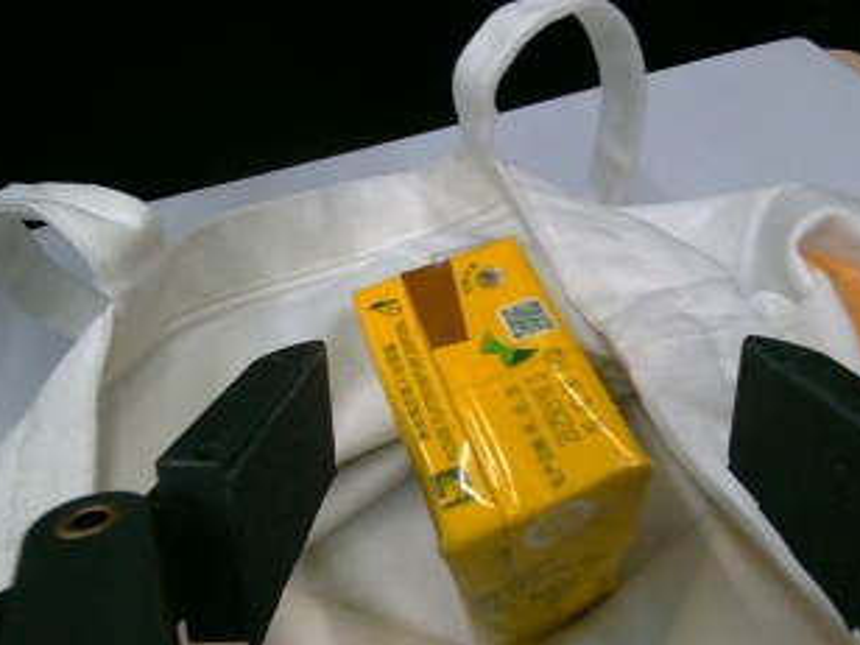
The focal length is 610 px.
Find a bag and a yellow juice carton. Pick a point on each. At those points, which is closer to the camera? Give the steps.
Bag: pixel (674, 277), depth ≈ 15.4 cm
Yellow juice carton: pixel (529, 459), depth ≈ 10.6 cm
Depths: 10.6 < 15.4
Closer to the camera: yellow juice carton
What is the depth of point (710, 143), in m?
0.333
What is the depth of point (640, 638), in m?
0.148
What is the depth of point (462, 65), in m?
0.205
